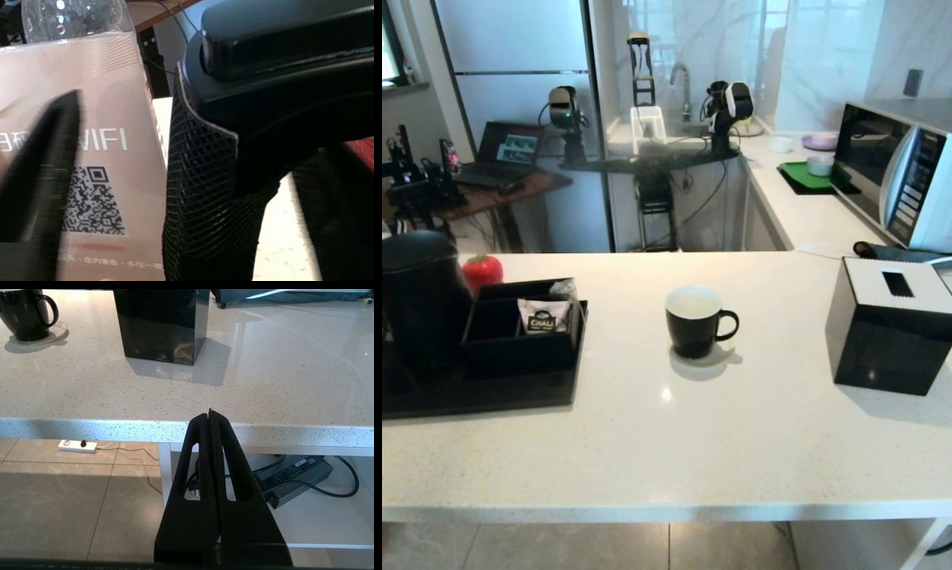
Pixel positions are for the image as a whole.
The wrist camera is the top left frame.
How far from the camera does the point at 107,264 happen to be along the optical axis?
0.787 feet

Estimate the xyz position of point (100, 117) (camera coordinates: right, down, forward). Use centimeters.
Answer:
(-3.7, -1.0, 18.5)

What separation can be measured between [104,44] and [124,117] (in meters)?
0.033

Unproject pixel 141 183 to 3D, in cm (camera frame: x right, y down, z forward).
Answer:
(-2.1, 2.0, 20.3)

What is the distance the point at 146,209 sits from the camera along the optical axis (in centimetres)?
21.1

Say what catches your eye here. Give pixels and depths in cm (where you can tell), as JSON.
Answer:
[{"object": "WIFI sign", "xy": [102, 150], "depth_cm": 19.6}, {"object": "mesh-textured handle", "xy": [211, 233]}]

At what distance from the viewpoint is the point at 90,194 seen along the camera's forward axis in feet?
0.696

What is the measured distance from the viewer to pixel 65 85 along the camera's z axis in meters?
0.179

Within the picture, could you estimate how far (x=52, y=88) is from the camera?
18.2 centimetres

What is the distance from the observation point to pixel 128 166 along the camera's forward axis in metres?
0.198

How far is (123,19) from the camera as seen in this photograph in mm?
255

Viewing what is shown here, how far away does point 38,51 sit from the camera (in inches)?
6.79
